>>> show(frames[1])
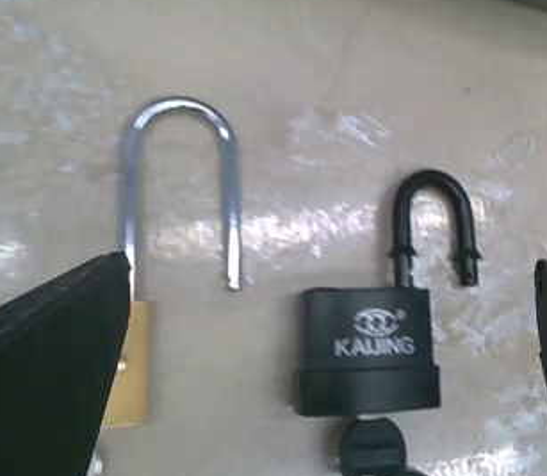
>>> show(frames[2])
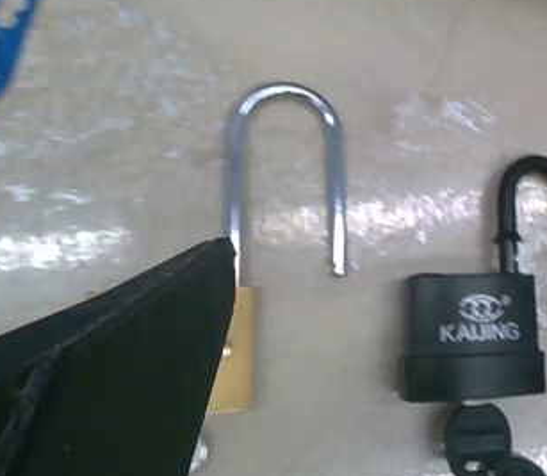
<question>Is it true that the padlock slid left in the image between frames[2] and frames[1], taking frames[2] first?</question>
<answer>yes</answer>
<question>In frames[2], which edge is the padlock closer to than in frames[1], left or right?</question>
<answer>right</answer>
